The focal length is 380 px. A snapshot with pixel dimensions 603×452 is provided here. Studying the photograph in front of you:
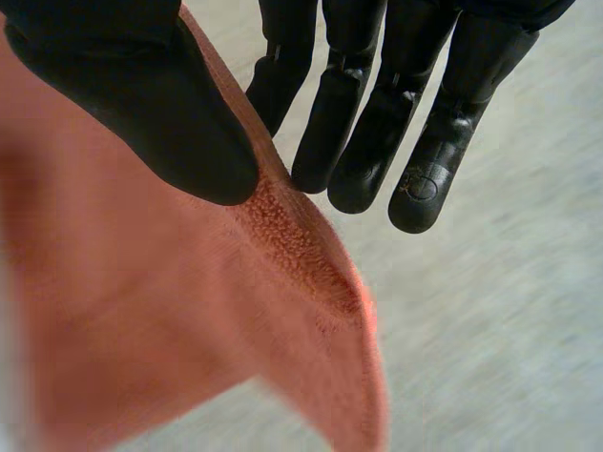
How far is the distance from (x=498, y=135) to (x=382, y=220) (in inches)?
11.53

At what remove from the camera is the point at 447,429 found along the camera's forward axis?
0.62 metres

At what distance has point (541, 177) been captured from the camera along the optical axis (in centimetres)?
71.6

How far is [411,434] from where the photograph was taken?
613 millimetres

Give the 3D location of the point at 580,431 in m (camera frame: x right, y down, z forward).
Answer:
(0.488, 0.360, 0.663)

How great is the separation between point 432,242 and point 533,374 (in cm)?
29.3

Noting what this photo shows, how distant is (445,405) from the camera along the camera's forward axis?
2.062 ft

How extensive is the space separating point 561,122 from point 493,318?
41.6 cm

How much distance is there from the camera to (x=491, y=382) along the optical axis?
0.65 m

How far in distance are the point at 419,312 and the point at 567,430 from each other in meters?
0.34

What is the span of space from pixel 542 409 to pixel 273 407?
0.47 meters

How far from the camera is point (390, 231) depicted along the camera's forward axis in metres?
0.65

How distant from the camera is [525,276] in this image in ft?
2.24

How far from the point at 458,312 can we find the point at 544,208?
26.7 cm

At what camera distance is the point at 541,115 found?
73.4 centimetres

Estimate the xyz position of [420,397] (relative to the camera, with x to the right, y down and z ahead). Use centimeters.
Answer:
(19.6, 28.3, 62.3)

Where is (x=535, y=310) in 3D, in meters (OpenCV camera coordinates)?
(0.422, 0.152, 0.679)

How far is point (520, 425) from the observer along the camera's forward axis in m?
0.65
